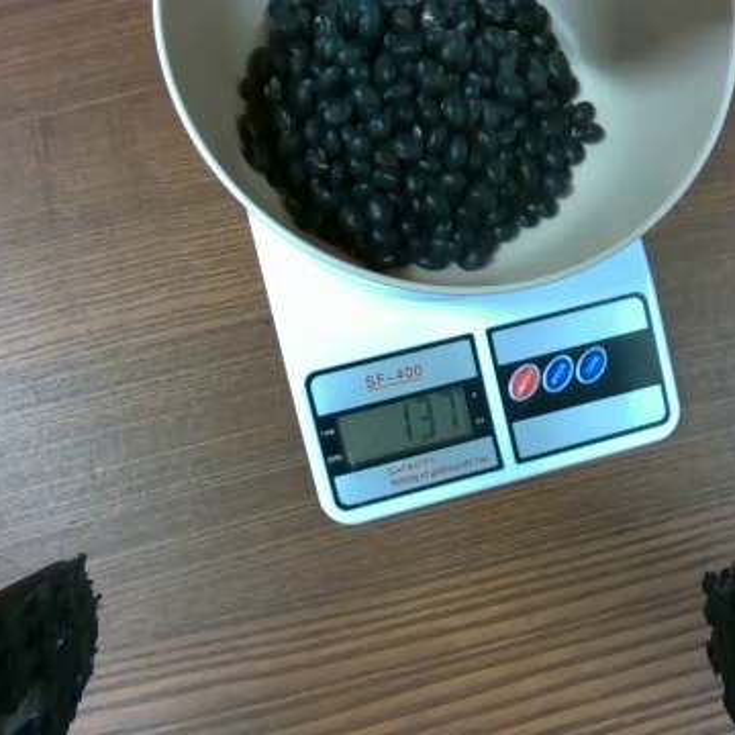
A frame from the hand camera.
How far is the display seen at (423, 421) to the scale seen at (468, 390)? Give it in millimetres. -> 21 millimetres
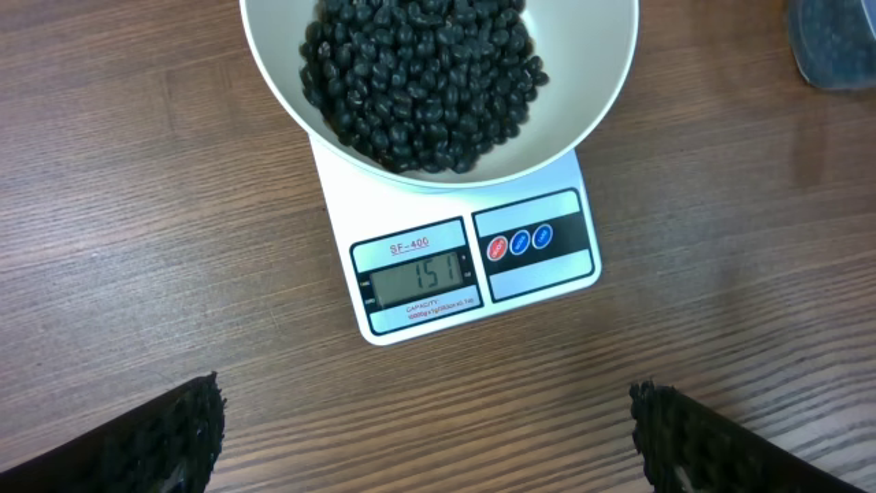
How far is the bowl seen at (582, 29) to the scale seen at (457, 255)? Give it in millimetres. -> 136 millimetres
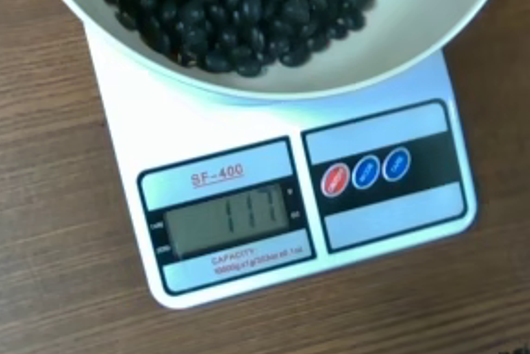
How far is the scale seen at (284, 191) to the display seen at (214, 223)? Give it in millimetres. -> 33 millimetres
